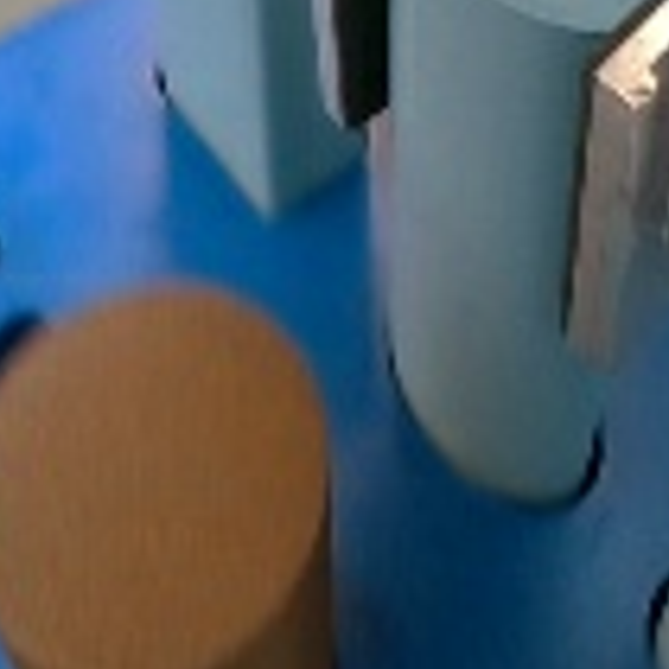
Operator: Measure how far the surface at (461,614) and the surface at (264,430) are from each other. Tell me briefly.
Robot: Estimated: 57 millimetres.
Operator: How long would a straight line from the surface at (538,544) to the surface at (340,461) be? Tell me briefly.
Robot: About 36 millimetres.
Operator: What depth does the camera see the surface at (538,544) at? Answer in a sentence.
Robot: It's 165 millimetres away.
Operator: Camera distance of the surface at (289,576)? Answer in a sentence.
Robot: It's 109 millimetres away.
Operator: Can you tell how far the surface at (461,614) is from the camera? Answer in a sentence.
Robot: It's 159 millimetres away.
